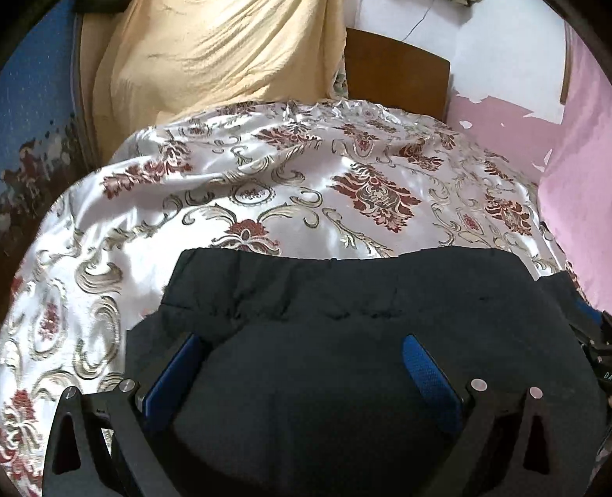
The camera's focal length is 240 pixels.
- How far back from the lens is point (x=434, y=101)? No need to be exact. Spell it out.
- Forty-seven inches.
- From where this photo was taken, how far away is point (x=178, y=77)? No need to be exact. Spell it out.
- Twenty-five inches.
- Is point (x=177, y=215) less than 20 inches away from where the picture was taken? Yes or no?
- Yes.
- How far into the scene is point (x=271, y=142), counting from the camera? No need to be exact. Spell it out.
- Seventeen inches.
- I need to know which of point (x=357, y=176) and point (x=381, y=229) is farther from the camera.
- Point (x=357, y=176).
